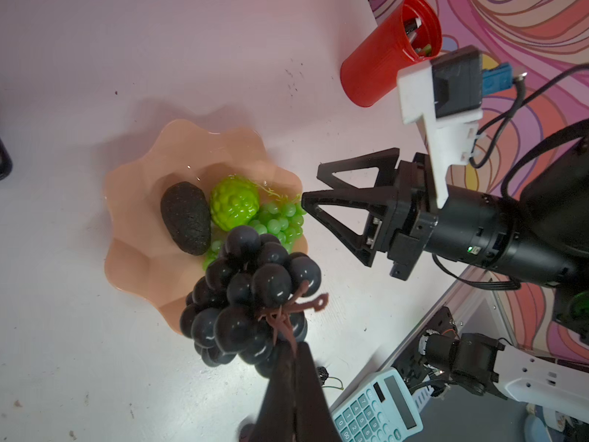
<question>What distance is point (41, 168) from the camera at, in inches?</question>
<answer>11.3</answer>
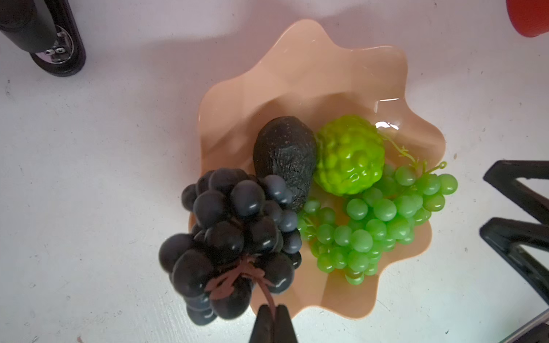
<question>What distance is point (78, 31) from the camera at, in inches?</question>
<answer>8.2</answer>
